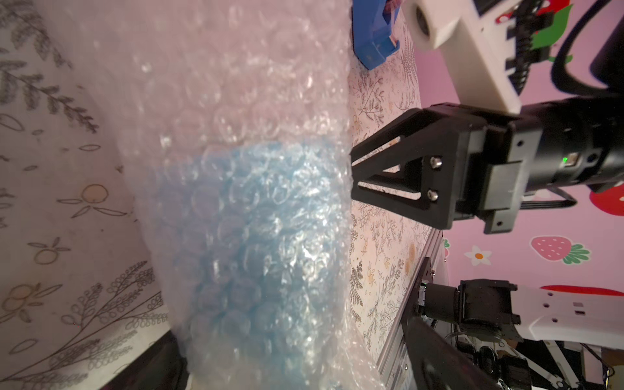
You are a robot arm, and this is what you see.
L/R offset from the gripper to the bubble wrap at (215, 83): 2 centimetres left
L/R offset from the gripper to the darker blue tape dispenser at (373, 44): 9 centimetres right
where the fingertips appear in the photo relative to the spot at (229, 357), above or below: above
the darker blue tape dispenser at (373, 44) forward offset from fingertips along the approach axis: 26 centimetres
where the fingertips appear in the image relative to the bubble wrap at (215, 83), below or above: below
